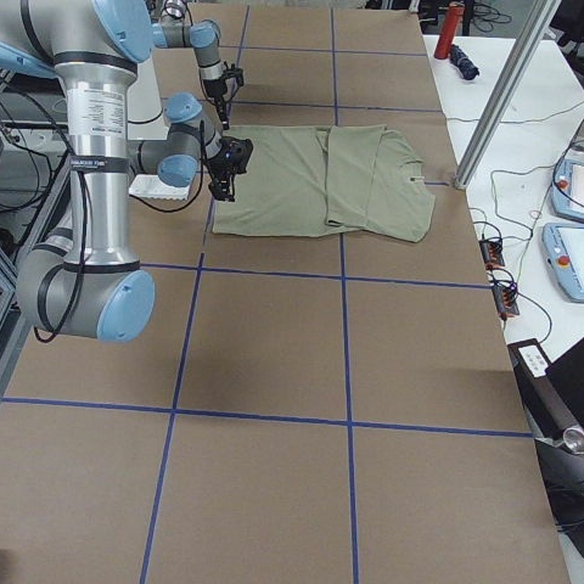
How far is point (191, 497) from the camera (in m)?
0.917
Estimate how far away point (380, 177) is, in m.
1.465
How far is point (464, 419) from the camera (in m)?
1.010
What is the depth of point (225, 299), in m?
1.192
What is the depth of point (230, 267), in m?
1.257
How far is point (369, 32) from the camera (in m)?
2.038
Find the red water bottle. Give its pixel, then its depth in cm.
(450, 29), 197.3 cm
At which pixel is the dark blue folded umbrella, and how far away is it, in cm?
(460, 60), 201.9 cm
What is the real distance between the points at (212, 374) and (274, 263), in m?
0.368
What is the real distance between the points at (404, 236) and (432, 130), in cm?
55.6
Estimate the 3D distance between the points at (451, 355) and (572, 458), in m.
0.336
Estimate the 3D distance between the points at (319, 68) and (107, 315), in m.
1.588
